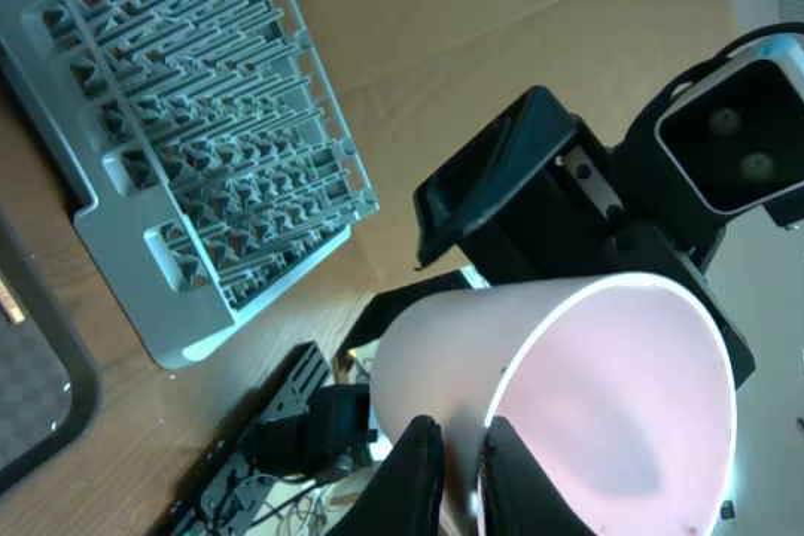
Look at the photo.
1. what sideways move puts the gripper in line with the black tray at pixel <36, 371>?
Left by 31.9 centimetres.
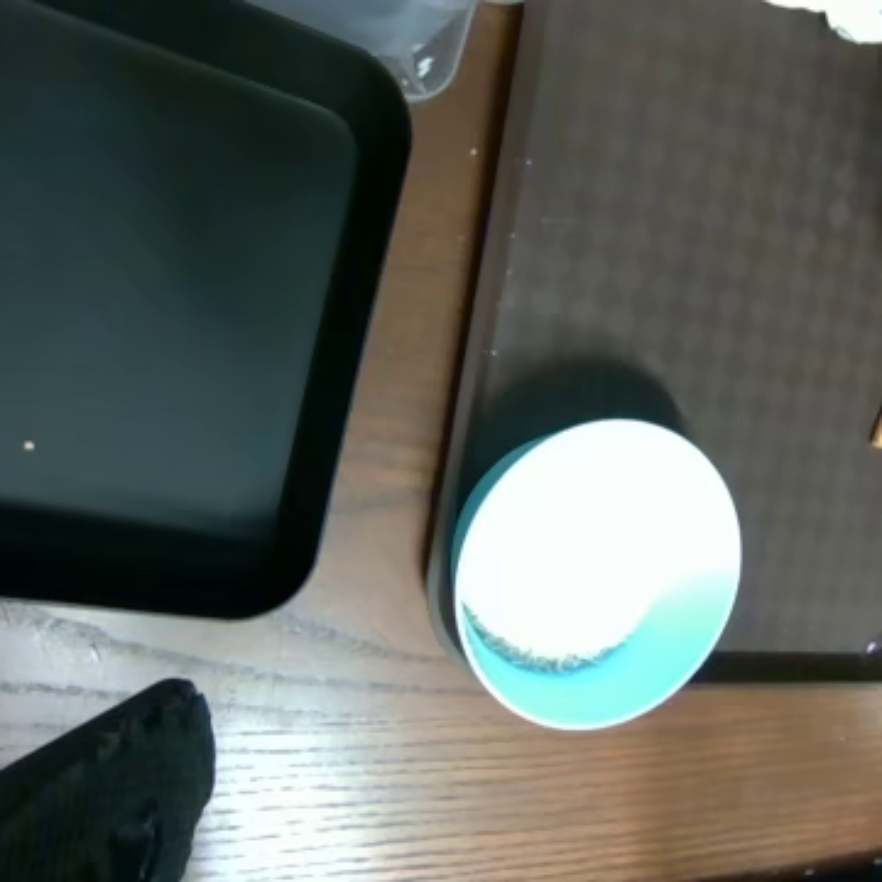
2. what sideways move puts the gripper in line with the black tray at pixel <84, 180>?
Left by 14.9 centimetres.
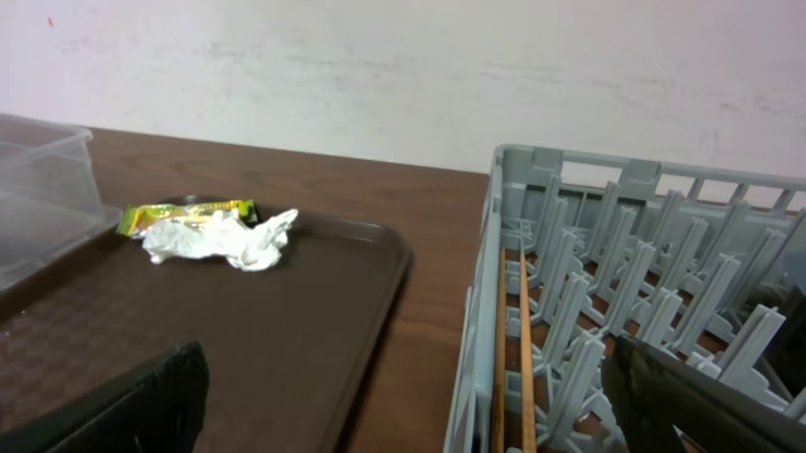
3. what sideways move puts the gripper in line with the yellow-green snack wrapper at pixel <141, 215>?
Left by 26.7 centimetres.
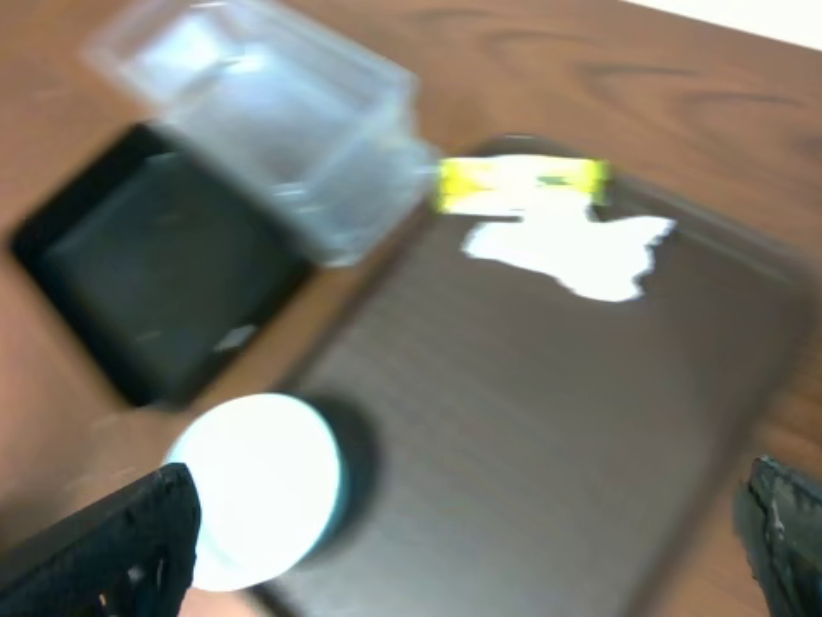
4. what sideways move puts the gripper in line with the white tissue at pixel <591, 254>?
Right by 9.6 centimetres.
